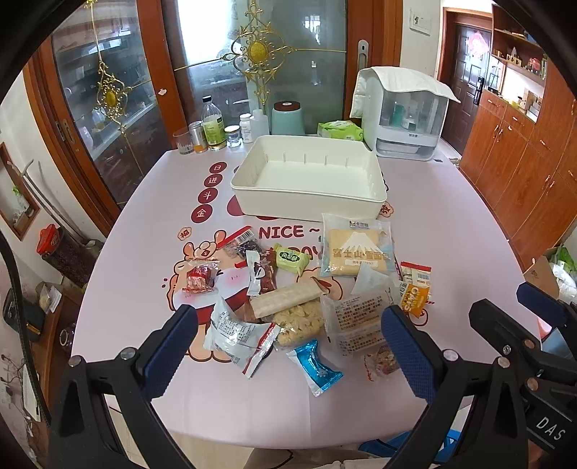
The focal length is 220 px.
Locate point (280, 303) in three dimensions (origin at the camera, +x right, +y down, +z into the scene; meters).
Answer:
(-0.010, 0.089, 0.325)

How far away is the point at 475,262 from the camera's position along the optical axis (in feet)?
1.24

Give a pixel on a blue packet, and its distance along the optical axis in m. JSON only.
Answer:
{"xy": [316, 364], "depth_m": 0.276}

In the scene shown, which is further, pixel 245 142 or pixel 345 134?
pixel 245 142

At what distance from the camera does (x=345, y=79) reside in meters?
0.60

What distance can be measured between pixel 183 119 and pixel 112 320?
71.1cm

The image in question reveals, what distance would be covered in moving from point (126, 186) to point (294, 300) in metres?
1.14

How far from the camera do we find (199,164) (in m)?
0.66

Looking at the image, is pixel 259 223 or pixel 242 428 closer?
pixel 242 428

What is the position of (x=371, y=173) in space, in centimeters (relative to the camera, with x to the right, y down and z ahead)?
(21.3, -17.8, 50.8)

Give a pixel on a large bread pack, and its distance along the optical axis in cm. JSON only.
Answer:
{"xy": [355, 249], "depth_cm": 38.8}

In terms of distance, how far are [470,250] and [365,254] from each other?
30.0 cm

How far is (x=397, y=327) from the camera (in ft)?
0.30

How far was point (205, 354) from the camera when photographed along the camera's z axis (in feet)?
1.02

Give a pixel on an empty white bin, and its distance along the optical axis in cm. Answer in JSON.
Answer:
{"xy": [310, 180], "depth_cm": 56.1}

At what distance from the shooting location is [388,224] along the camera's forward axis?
43.2 centimetres

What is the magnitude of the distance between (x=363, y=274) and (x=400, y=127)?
0.51 m

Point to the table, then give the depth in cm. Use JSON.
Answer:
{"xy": [144, 224], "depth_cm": 50.4}

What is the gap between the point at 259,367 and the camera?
0.30m

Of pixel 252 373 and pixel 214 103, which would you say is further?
pixel 214 103

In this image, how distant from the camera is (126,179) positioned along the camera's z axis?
2.984 ft
